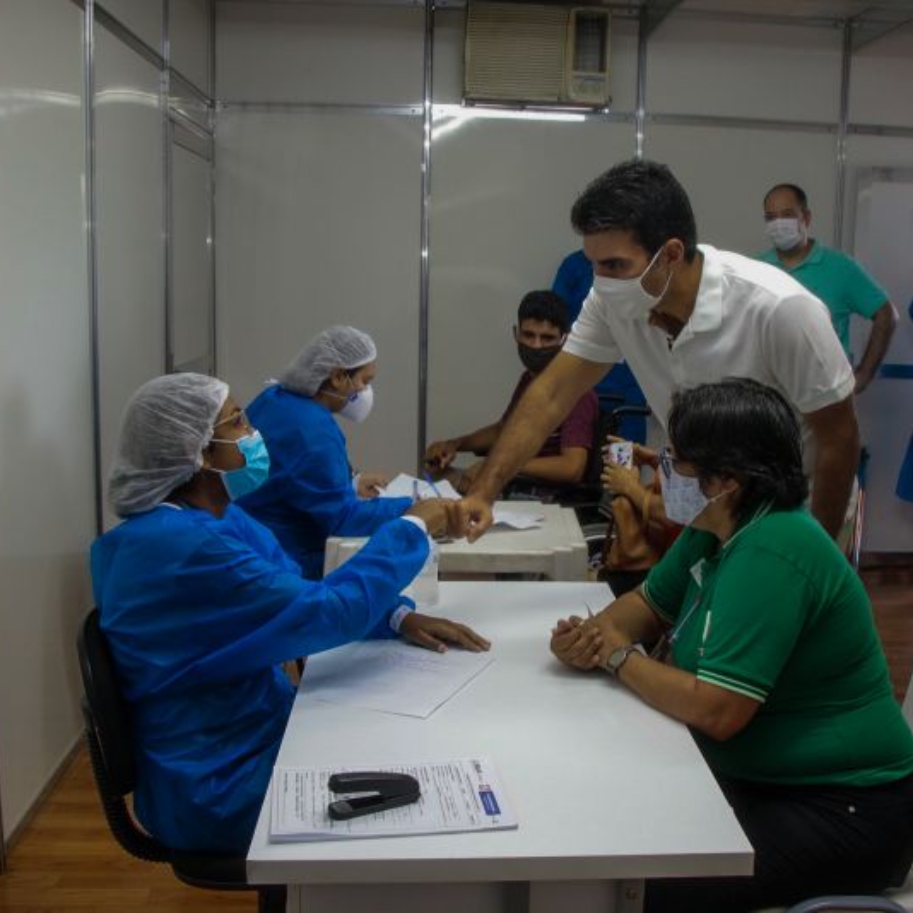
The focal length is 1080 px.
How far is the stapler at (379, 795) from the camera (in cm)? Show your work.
Edge pixels: (328, 790), (420, 788)
Actual span ~ 11.3 cm
Span in pixels = sqrt((420 - 328)**2 + (790 - 788)**2) = 92 px
Distance from the camera = focal length * actual span / span in pixels = 1080 * 11.3 / 92 = 132.7 cm
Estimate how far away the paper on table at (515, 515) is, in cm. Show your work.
Edge pixels: (492, 515), (544, 515)
Actual span ~ 14.1 cm
Span in pixels = 544 - 492 = 52 px
Distance from the camera = focal length * actual span / span in pixels = 1080 * 14.1 / 52 = 292.8 cm
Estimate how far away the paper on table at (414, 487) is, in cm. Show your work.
Edge pixels: (380, 491), (460, 497)
Actual span ~ 22.8 cm
Span in pixels = sqrt((460 - 380)**2 + (497 - 491)**2) = 80 px
Distance from the camera = focal length * actual span / span in pixels = 1080 * 22.8 / 80 = 307.8 cm
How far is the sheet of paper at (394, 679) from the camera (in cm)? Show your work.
Edge pixels: (305, 666), (465, 687)
Actual span ~ 26.4 cm
Span in pixels = sqrt((465 - 305)**2 + (687 - 666)**2) = 161 px
Distance from the camera = focal length * actual span / span in pixels = 1080 * 26.4 / 161 = 177.1 cm
